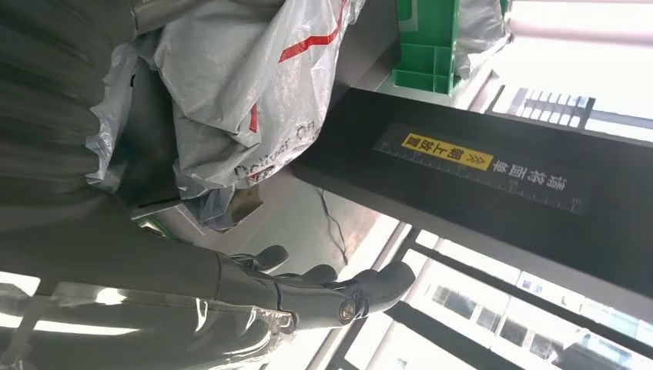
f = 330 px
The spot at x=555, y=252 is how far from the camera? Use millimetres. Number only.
252
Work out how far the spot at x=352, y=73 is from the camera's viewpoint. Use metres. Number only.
0.44
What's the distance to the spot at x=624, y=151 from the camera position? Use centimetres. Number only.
28
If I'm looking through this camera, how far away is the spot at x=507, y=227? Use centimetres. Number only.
27
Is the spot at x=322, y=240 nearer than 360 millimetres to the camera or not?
No.
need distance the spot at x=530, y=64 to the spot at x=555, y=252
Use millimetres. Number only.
3602
